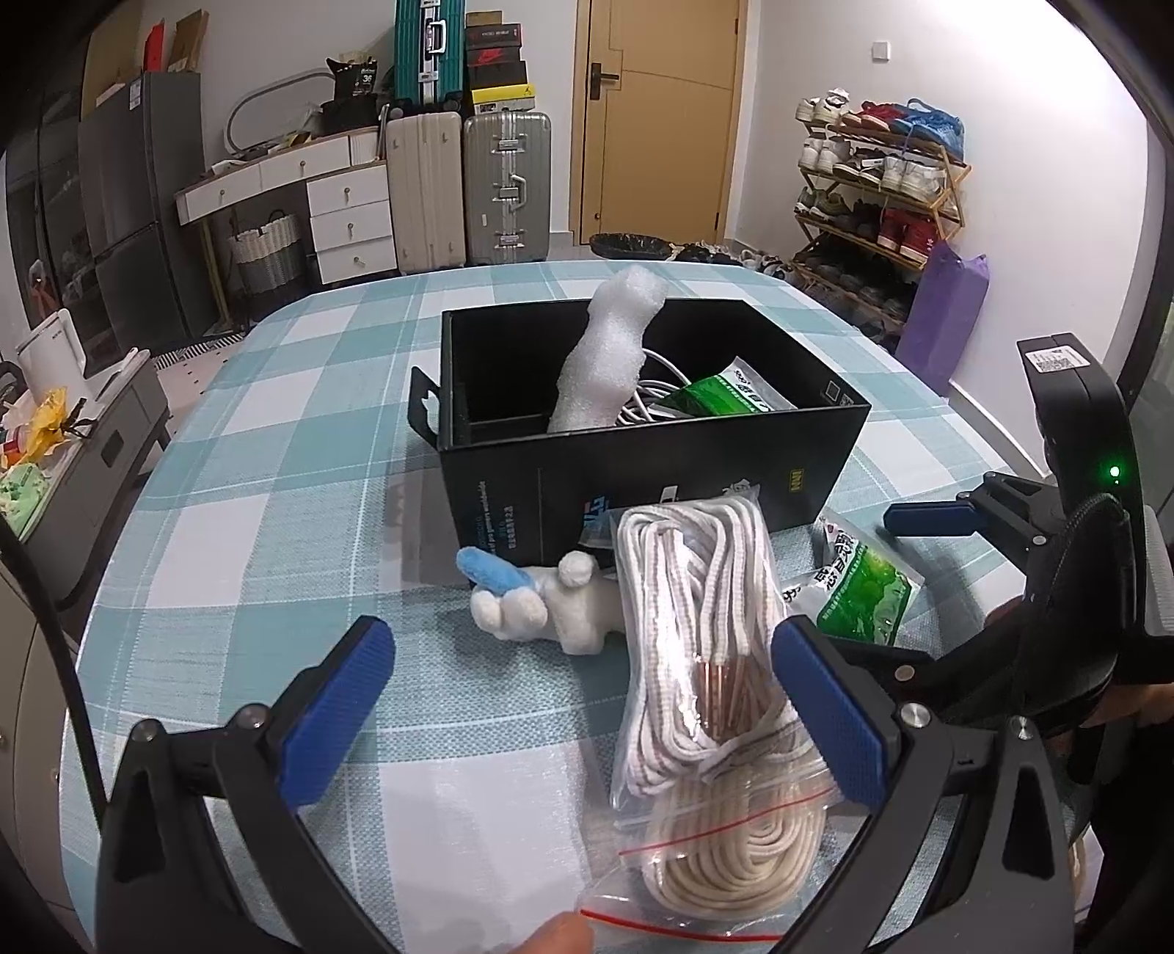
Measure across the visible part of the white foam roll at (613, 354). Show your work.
Real span ≈ 3.1 cm
Opposite edges: (577, 343), (642, 364)
Span in the image = √((642 − 577)² + (364 − 343)²) = 68 px
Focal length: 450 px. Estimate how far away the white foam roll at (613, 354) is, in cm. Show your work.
Distance = focal length × real span ÷ span in the image = 450 × 3.1 ÷ 68 = 20.5 cm
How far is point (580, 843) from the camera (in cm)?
11.0
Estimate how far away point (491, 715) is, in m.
0.14
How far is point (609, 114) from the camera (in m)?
1.69
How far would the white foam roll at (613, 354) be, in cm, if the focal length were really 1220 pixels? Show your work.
Distance = focal length × real span ÷ span in the image = 1220 × 3.1 ÷ 68 = 55.6 cm
